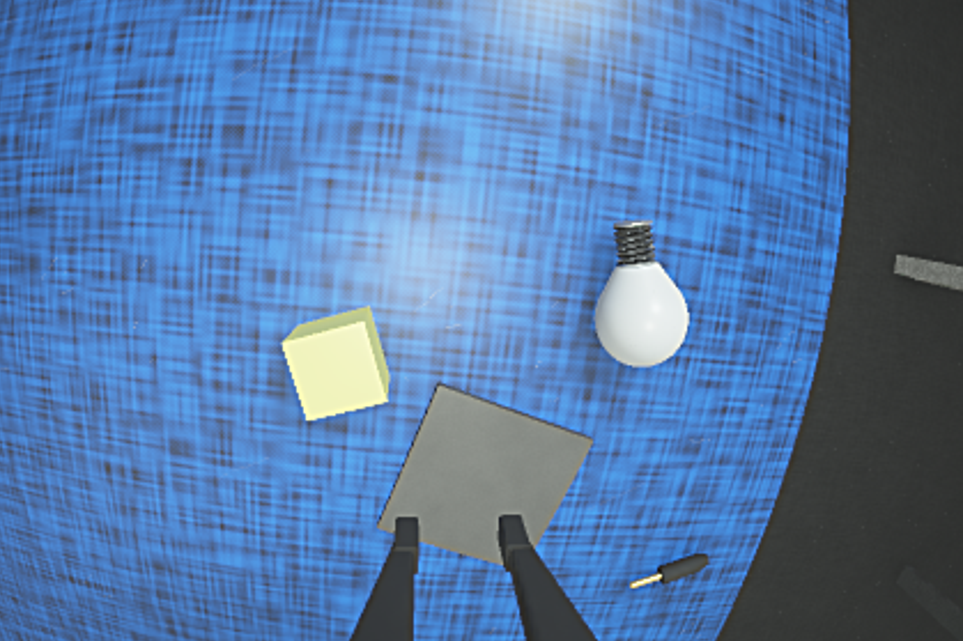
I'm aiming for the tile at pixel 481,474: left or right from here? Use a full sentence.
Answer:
In this image, the tile at pixel 481,474 sits on the gripper's right.
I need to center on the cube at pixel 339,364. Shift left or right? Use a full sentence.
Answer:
To bring the tool in line with the cube at pixel 339,364, nudge it left.
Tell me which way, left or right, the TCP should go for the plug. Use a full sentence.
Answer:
In this image, the plug sits on the gripper's right.
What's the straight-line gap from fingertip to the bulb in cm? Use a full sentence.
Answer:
The bulb sits 10.7 cm from the gripper's fingertips.
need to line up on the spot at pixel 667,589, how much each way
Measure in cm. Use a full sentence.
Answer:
Centering the claw on the spot at pixel 667,589 means moving it 13.0 cm right and 11.3 cm down.
